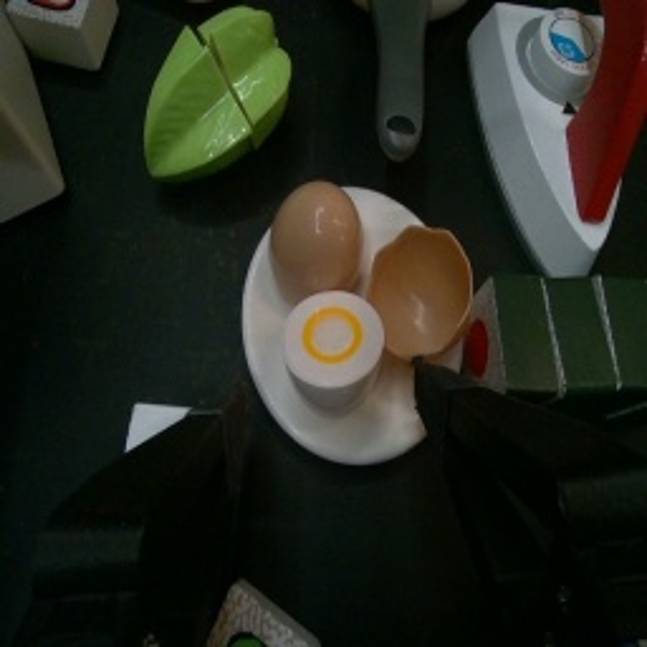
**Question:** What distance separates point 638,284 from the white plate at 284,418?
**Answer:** About 15.3 cm apart.

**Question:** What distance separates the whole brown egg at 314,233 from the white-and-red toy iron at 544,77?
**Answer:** About 14.5 cm apart.

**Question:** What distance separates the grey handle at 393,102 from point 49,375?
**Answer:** About 17.7 cm apart.

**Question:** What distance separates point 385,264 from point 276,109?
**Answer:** About 8.0 cm apart.

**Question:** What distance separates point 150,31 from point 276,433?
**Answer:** About 19.4 cm apart.

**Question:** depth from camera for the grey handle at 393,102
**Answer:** I'd say 17.5 cm.

